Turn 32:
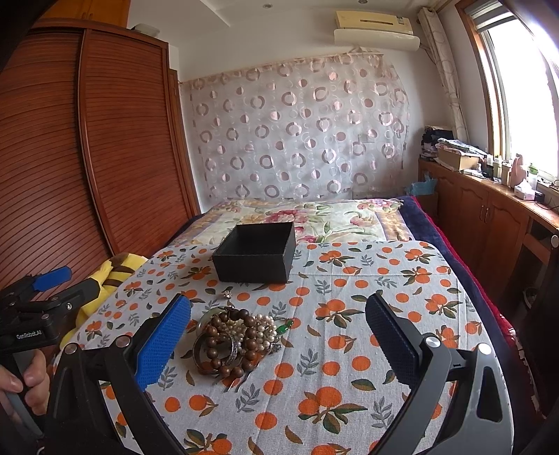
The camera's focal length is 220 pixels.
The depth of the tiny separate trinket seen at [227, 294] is 334 millimetres.
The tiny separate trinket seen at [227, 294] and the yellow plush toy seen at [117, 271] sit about 513 millimetres from each other.
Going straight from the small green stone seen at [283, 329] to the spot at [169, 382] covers 168 millimetres.
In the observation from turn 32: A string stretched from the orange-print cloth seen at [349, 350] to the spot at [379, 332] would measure 162 millimetres.
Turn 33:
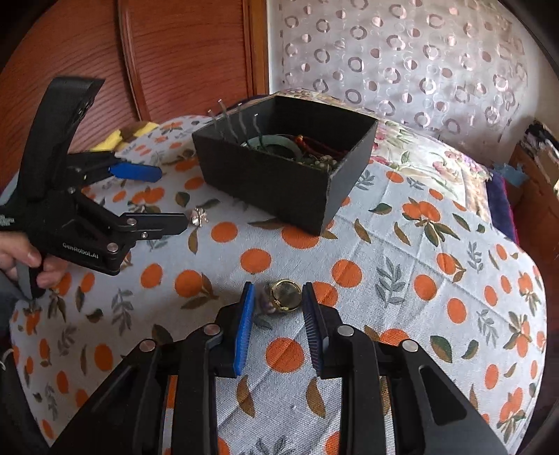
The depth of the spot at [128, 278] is 137 millimetres.
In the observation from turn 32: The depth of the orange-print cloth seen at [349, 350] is 219 millimetres.
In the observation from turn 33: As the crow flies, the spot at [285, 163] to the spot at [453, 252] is 161 millimetres.
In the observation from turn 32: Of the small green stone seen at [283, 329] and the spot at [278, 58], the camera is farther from the spot at [278, 58].
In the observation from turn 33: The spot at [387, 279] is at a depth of 134 millimetres.
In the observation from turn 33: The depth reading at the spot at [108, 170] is 151 millimetres.
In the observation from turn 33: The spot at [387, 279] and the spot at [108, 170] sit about 255 millimetres from each other.
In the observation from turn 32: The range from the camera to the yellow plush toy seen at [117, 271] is 567 millimetres.
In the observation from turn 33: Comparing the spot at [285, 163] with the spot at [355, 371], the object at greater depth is the spot at [285, 163].
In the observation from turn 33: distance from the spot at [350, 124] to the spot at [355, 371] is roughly 215 millimetres
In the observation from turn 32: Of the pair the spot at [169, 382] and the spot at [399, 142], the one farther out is the spot at [399, 142].
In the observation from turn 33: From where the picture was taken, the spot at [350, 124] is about 193 millimetres away.
